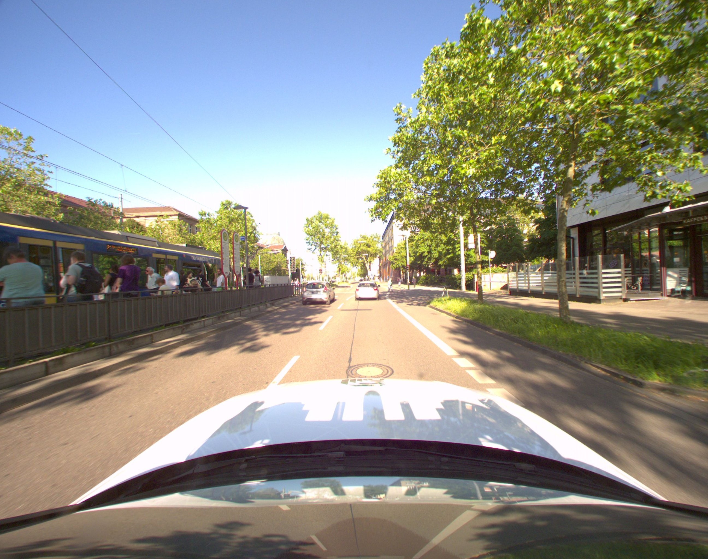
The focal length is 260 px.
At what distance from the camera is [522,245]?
38706 millimetres

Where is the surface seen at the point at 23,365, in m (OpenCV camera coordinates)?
(-4.84, 1.25, 3.82)

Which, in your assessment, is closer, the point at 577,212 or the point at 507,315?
the point at 507,315

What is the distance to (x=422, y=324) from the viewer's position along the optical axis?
8806mm

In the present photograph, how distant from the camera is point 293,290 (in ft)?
63.8

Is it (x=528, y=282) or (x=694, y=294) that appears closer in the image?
(x=694, y=294)

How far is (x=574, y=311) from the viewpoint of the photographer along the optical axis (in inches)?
384

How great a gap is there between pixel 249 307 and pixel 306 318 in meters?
2.88

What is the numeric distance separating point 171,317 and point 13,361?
3000 mm

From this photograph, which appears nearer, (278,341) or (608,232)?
(278,341)

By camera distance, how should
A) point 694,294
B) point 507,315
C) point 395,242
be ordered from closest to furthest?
point 507,315
point 694,294
point 395,242

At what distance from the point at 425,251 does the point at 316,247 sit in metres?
16.3

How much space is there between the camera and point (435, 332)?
7401 mm

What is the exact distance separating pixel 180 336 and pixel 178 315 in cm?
65

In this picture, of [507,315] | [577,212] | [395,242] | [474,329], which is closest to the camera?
[507,315]

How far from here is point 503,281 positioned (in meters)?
23.2

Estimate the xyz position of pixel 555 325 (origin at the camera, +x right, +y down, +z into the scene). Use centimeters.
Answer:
(451, 108, 608)

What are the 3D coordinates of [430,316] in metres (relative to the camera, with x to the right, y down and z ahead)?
(2.89, 1.54, 10.74)

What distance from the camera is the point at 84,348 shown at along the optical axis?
15.2 feet

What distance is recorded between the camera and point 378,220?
11.9 m

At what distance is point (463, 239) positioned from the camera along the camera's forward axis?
25.7 meters

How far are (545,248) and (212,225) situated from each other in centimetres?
3947

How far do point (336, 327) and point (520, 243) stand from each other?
1545 inches
